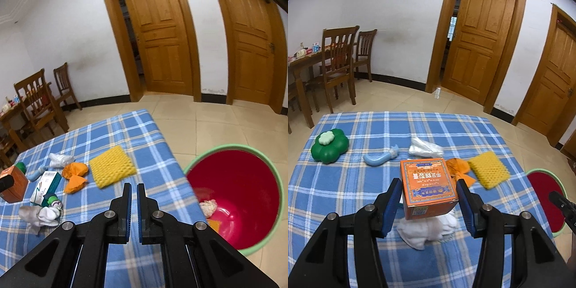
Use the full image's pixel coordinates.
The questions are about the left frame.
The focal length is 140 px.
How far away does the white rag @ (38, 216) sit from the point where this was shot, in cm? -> 15.8 centimetres
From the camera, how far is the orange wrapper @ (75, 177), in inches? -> 9.4 inches
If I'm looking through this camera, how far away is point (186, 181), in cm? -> 20.9 centimetres
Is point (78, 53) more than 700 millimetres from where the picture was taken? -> yep
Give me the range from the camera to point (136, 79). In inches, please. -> 73.0 inches
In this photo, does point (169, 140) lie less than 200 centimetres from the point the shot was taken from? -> yep
